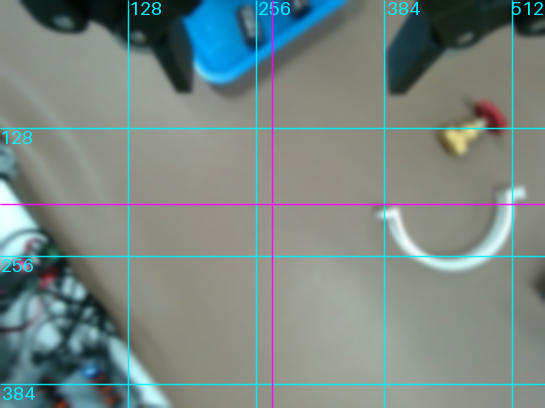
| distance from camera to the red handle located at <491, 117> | 0.433 meters. |
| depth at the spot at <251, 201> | 0.472 meters. |
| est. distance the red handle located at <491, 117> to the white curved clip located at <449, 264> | 0.203 meters. |
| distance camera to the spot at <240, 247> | 0.472 meters. |
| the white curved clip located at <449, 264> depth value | 0.451 meters. |
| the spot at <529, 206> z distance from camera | 0.461 meters. |
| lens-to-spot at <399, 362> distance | 0.463 meters. |
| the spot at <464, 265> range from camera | 0.449 meters. |
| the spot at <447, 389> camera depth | 0.461 meters. |
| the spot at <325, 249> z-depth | 0.468 meters. |
